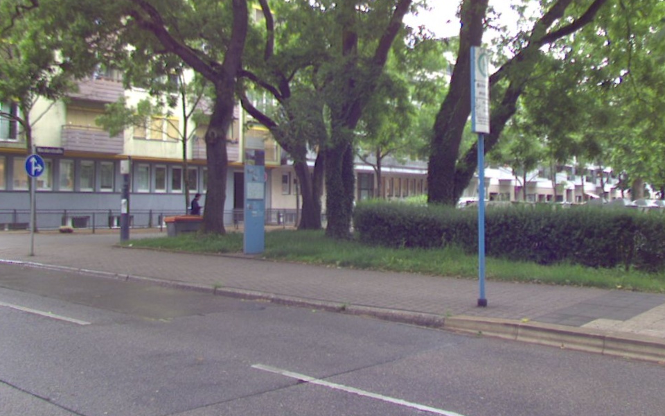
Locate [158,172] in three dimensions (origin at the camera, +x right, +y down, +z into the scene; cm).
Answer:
(-1225, -247, 4869)

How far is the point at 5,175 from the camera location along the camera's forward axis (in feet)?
118

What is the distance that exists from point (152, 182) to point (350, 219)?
2554cm

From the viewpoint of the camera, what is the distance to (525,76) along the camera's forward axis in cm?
2155

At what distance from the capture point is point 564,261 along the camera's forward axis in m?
14.2

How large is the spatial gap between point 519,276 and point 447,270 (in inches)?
55.9

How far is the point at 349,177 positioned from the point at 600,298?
37.1 feet

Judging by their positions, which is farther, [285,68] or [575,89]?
[285,68]

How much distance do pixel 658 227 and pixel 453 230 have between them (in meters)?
4.22

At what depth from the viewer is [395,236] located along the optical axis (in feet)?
56.0

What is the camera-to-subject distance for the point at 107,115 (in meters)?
39.9

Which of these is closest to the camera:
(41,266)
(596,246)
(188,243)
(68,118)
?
(596,246)

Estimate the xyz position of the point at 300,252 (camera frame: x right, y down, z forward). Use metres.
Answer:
(-0.70, 0.96, 15.60)

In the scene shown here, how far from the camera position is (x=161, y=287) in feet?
41.5

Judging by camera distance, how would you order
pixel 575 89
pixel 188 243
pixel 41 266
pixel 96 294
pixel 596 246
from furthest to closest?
pixel 575 89 → pixel 188 243 → pixel 41 266 → pixel 596 246 → pixel 96 294

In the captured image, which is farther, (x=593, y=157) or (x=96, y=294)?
(x=593, y=157)

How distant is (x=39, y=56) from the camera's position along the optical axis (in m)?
24.8

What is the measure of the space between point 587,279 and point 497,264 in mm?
2620

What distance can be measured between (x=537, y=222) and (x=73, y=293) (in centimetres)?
916

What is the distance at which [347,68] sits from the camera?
60.2 ft

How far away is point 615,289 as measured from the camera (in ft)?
35.0

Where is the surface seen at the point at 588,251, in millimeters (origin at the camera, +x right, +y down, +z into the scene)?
(5103, 824, 13897)

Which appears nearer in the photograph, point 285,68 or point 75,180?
point 285,68
